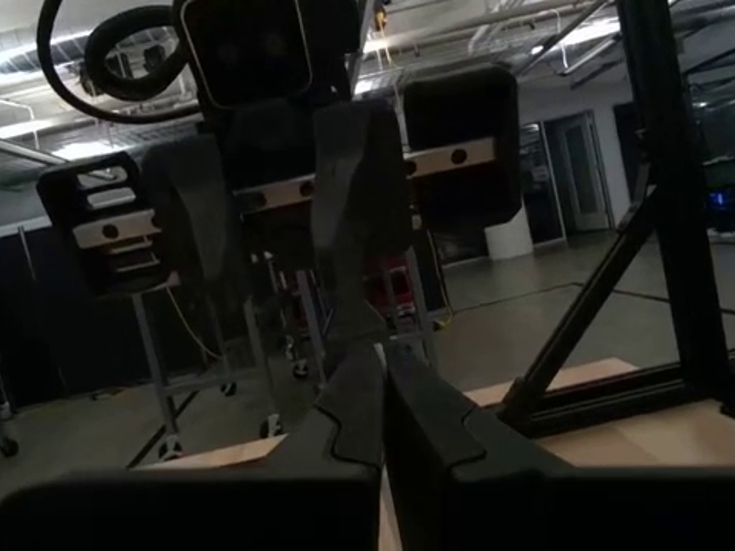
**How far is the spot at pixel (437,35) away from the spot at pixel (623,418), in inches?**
~180.2 in

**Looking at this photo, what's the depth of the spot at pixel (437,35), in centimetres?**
~447.7 cm

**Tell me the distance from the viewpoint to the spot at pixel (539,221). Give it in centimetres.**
~554.2 cm

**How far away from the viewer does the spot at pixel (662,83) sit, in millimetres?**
~507 mm

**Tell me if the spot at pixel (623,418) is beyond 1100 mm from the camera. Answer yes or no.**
no

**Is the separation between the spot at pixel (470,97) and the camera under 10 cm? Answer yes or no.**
no

